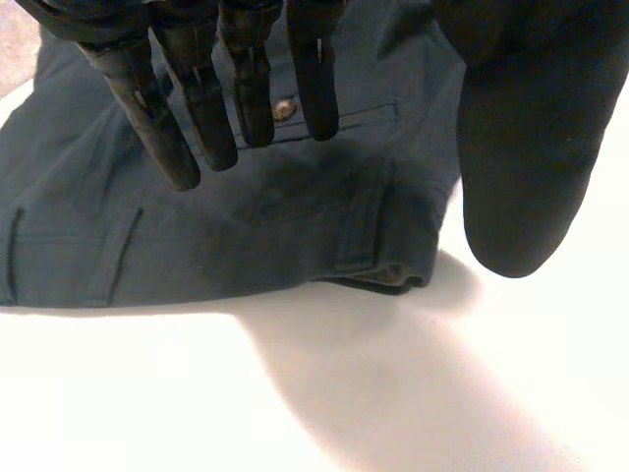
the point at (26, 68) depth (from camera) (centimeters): 63.9
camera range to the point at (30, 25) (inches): 24.4
